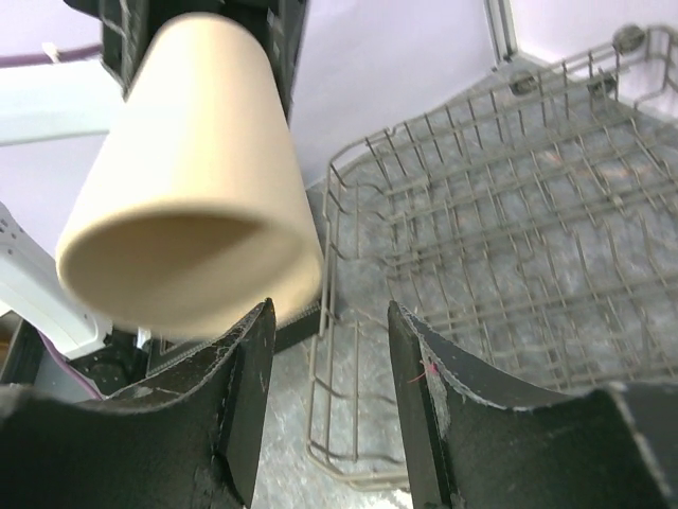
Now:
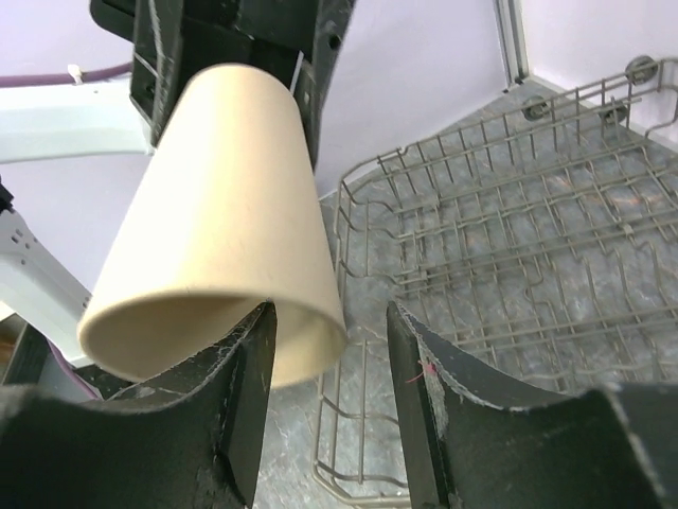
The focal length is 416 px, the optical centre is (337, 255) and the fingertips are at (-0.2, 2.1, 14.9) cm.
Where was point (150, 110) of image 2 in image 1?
[120, 68]
